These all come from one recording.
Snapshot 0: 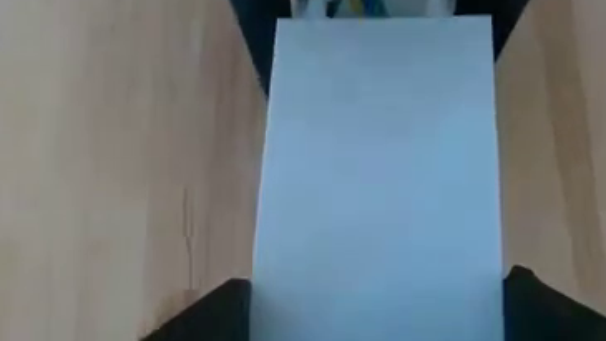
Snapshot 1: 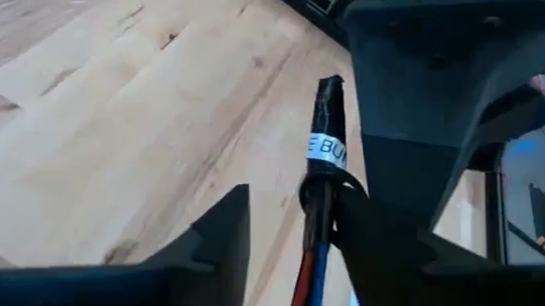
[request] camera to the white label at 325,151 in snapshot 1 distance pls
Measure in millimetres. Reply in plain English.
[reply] Measured from the camera, the white label at 325,151 in snapshot 1 is 111 mm away.
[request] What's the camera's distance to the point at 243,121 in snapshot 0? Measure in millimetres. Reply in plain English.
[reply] The z-distance from the camera to the point at 243,121 in snapshot 0 is 185 mm.
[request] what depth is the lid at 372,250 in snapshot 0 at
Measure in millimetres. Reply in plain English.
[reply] The lid at 372,250 in snapshot 0 lies at roughly 100 mm from the camera.
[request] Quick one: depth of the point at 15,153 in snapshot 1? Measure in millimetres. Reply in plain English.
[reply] The point at 15,153 in snapshot 1 has a depth from the camera of 261 mm.
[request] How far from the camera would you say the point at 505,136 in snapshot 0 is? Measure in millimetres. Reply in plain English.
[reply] Looking through the camera, the point at 505,136 in snapshot 0 is about 175 mm away.
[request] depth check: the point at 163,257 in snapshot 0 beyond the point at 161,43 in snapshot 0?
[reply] no
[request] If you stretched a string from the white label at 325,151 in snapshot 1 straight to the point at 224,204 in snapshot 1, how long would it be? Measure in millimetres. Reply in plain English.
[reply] From the white label at 325,151 in snapshot 1 to the point at 224,204 in snapshot 1 it is 42 mm.
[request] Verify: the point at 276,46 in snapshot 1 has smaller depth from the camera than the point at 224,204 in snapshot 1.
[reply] no
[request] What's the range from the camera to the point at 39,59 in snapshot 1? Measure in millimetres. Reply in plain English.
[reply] From the lens, the point at 39,59 in snapshot 1 is about 301 mm away.
